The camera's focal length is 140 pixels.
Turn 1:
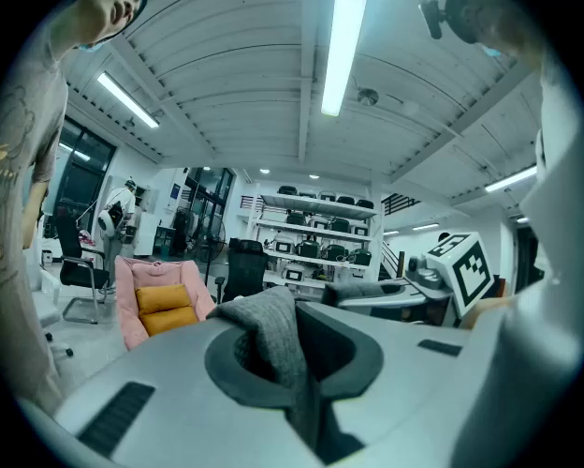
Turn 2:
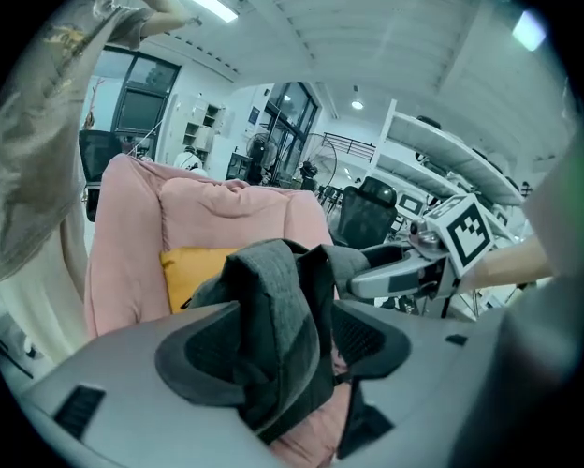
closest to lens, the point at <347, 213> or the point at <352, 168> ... The point at <347, 213>.
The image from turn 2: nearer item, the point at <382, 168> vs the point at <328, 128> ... The point at <382, 168>.
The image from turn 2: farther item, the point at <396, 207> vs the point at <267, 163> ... The point at <267, 163>.
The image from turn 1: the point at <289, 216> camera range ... 2.22 m.
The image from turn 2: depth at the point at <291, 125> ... 4.76 m.
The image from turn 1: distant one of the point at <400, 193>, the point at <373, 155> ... The point at <400, 193>.
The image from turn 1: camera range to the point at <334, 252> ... 2.09 m.
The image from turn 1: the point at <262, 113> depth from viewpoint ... 1.66 m.
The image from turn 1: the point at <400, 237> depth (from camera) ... 5.07 m.
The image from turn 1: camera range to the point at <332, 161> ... 2.58 m.
